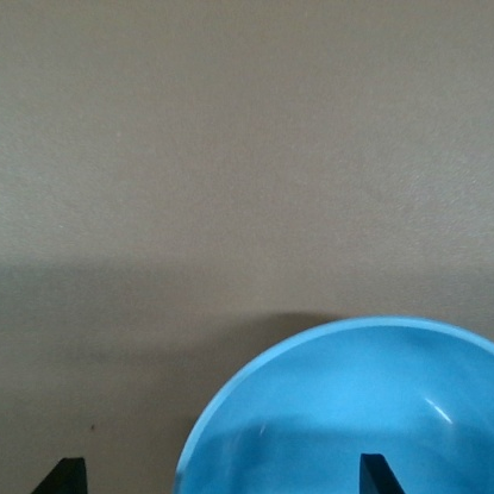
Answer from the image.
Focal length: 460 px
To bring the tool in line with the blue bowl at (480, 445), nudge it right.
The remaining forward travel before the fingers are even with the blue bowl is 1.4 cm.
